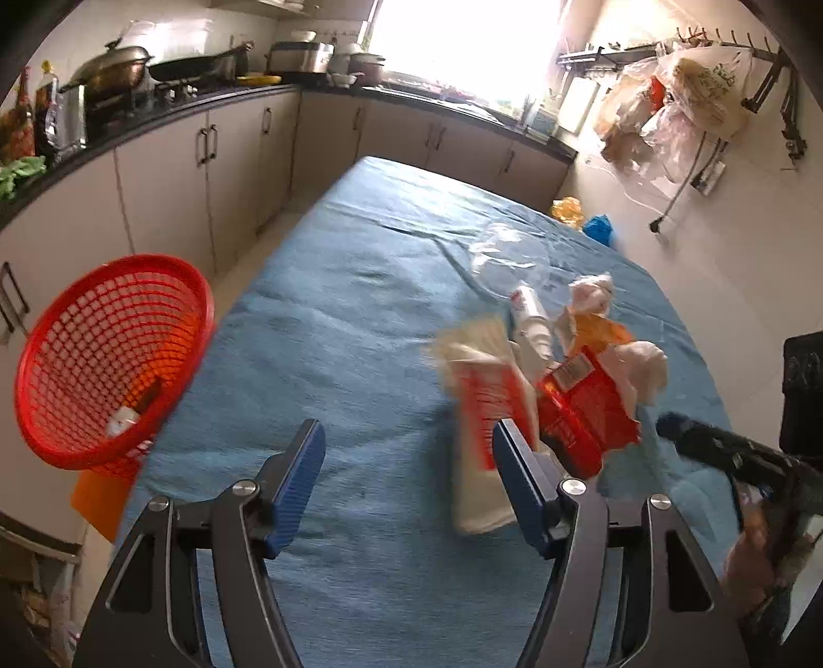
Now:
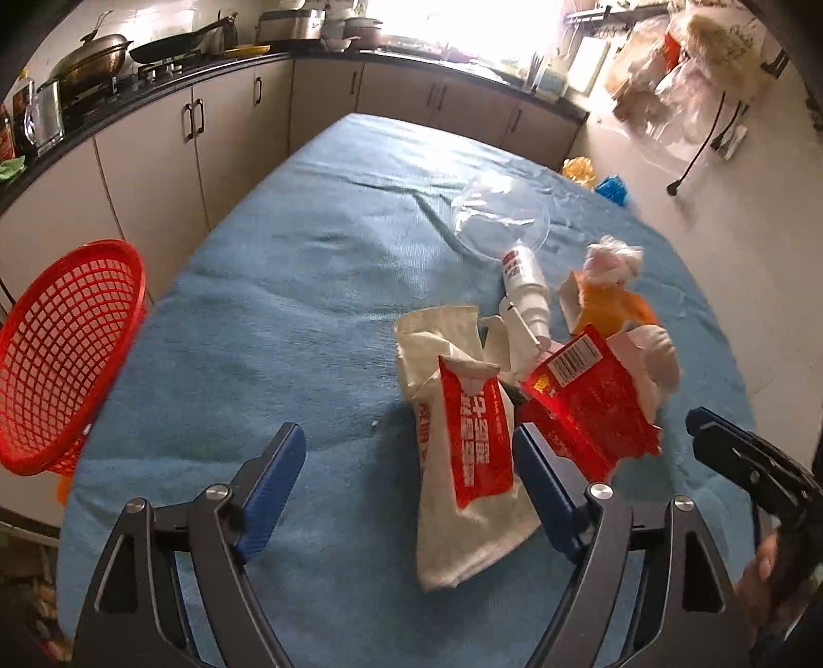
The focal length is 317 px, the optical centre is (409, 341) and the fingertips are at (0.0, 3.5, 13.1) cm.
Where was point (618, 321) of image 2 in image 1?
[603, 344]
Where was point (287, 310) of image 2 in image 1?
[347, 331]
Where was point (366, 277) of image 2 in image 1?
[406, 308]
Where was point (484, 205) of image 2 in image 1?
[497, 252]
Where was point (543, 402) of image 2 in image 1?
[552, 398]
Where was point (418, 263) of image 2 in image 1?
[446, 299]
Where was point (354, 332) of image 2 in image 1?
[403, 351]
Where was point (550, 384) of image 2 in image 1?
[555, 388]
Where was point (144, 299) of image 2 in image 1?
[213, 313]
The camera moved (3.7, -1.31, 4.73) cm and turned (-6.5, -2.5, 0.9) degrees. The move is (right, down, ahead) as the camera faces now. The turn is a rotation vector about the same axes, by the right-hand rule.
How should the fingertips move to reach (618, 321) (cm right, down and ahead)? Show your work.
Match in image 1: (603, 344)
Lens distortion: too large to triangulate
Depth ≈ 21.7 cm
Right of the camera ≈ 17.0 cm
Down from the camera ≈ -1.6 cm
From the fingertips = (right, down, depth) − fingertips = (17.0, -1.6, 21.7) − (0.0, 3.5, 13.1) = (17.0, -5.1, 8.6) cm
Between the fingers? no
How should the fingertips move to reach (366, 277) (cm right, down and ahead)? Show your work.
Match in image 1: (406, 308)
Lens distortion: small
With the camera's turn undone = (406, 308) rotated by (6.5, 2.5, -0.9) degrees = (419, 271)
Disparity in x = 419 − 366 = 53 px
Pixels from centre = 419 − 409 = 10 px
Depth = (focal length × move right − pixels from centre × move ahead) ÷ disparity = (317 × 3.7 − 10 × 4.73) ÷ 53 = (1172.9 − 47.3) ÷ 53 = 1125.6 ÷ 53 = 21.2 cm
Right of the camera = (x − centre x) × depth ÷ focal length = (366 − 409) × 21.2 ÷ 317 = -2.9 cm
Down from the camera = (y − centre y) × depth ÷ focal length = (277 − 341) × 21.2 ÷ 317 = -4.3 cm
From the fingertips = (right, down, depth) − fingertips = (-2.9, -4.3, 21.2) − (0.0, 3.5, 13.1) = (-2.9, -7.8, 8.1) cm
Between the fingers? no
